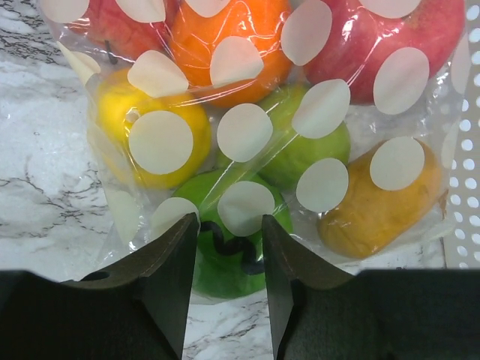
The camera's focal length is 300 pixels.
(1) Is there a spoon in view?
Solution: No, there is no spoon in view.
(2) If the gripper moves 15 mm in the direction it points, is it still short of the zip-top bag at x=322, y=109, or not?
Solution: yep
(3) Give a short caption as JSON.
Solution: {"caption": "Colorful fruit-like items in a clear bag with white dots on a marbled surface"}
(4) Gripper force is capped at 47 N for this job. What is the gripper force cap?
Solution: 47 N
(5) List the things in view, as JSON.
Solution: ["clear bag with white dots", "fruit-like items", "black gripper fingers", "marbled surface", "white surface with holes"]
